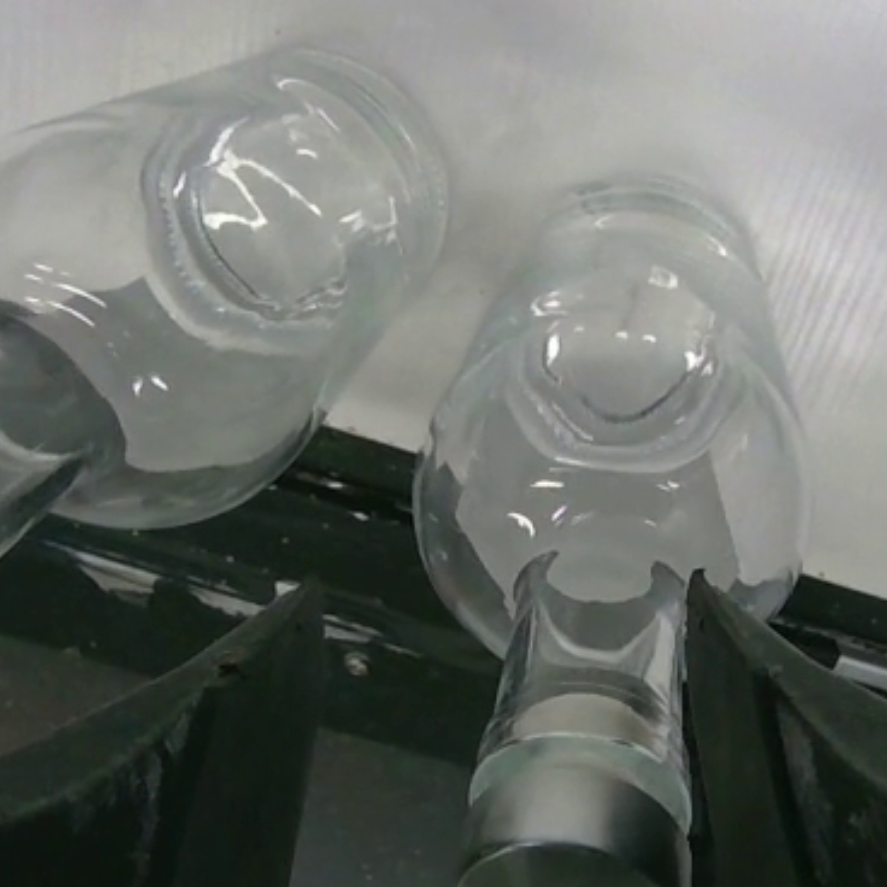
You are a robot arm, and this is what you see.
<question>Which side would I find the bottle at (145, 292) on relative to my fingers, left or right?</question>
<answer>left</answer>
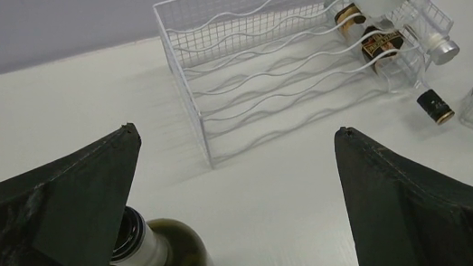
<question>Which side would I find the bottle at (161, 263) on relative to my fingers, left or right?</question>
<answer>left</answer>
